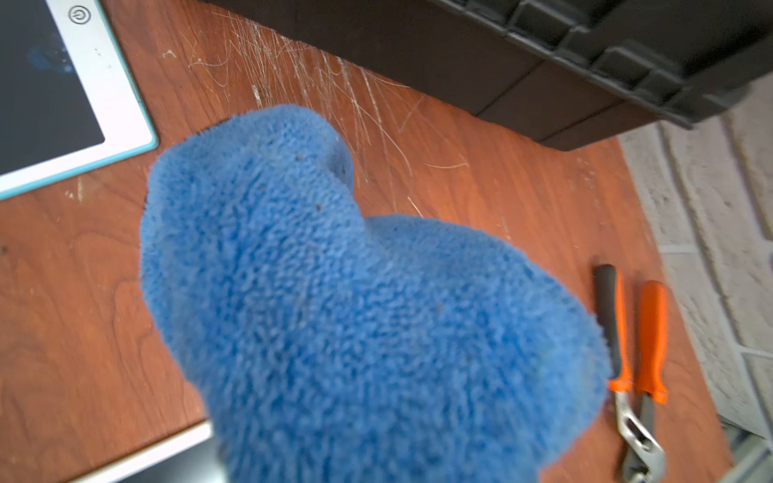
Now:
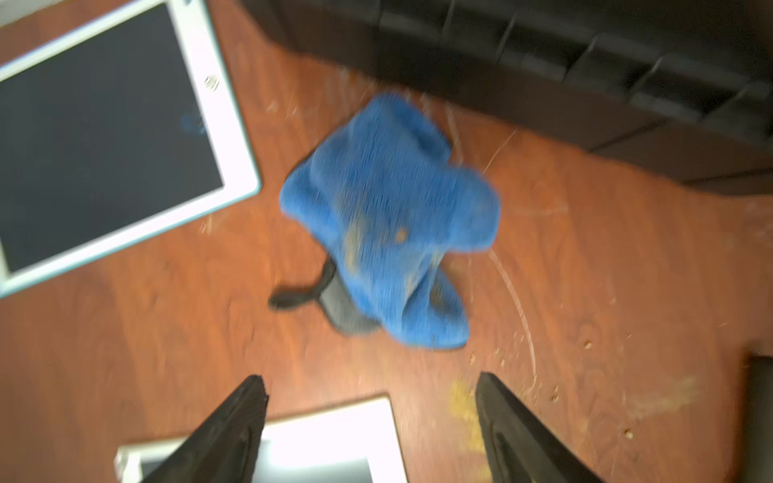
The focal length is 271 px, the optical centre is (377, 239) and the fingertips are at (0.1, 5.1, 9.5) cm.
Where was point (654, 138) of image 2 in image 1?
[525, 90]
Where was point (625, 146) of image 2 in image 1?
[505, 103]
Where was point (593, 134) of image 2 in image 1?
[483, 93]
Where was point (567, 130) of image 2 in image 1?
[461, 91]
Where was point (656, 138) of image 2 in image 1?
[526, 90]
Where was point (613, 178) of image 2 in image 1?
[496, 138]
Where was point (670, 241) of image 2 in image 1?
[538, 187]
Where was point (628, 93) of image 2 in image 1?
[506, 28]
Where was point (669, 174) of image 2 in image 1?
[530, 136]
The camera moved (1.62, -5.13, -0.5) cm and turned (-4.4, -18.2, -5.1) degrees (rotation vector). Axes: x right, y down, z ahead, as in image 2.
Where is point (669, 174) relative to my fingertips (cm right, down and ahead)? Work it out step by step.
Match in image 1: (530, 136)
Lens distortion: small
Without the rotation = (530, 136) rotated by (4.4, 18.2, 5.1) degrees = (699, 99)
Disparity in y = 99 - 174 = -75 px
Pixels from centre = 99 - 239 = -140 px
Depth = (focal length * move down - pixels from centre * move ahead) / disparity = (271 * (-5.13) - (-140) * (-0.5)) / (-75) = (-1390.23 - 70) / (-75) = -1460.23 / (-75) = 19.5 cm
Right of the camera ~ 21.1 cm
Down from the camera ~ -4.3 cm
From the fingertips = (right, down, depth) - fingertips = (21.1, -4.3, 19.5) - (0.1, 5.1, 9.5) = (21.0, -9.4, 10.0) cm
Between the fingers? no
